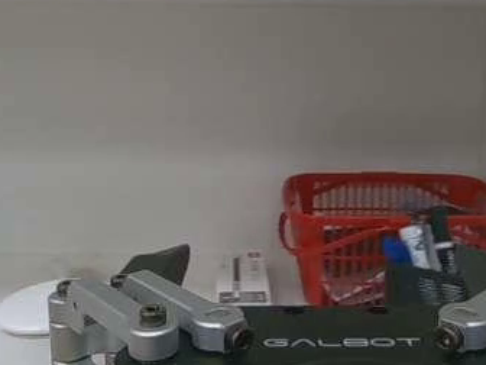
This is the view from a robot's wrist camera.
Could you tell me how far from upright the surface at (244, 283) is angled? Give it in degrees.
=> 89°
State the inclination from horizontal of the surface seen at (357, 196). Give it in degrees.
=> 82°
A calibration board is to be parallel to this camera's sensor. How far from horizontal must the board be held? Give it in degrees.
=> 74°
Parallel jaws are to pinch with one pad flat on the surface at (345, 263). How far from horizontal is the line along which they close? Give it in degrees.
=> 14°
